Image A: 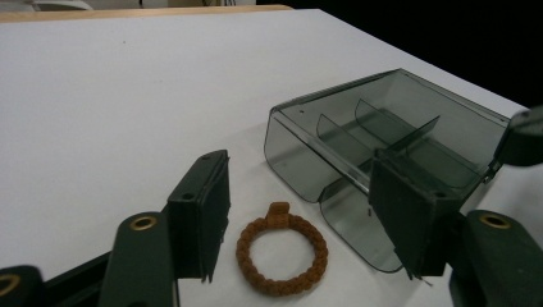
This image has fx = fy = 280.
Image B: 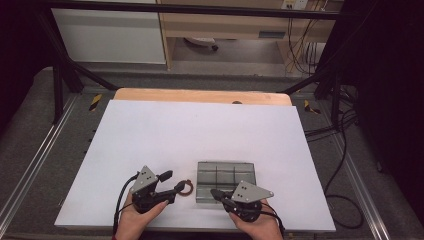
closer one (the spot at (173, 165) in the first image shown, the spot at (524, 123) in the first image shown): the spot at (524, 123) in the first image shown
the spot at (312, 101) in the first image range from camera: 21.9 centimeters
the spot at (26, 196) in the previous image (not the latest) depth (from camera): 16.2 centimeters
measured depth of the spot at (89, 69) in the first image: 27.2 centimeters
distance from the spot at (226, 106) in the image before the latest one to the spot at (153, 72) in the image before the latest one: 9.3 centimeters
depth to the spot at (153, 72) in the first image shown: 29.0 centimeters
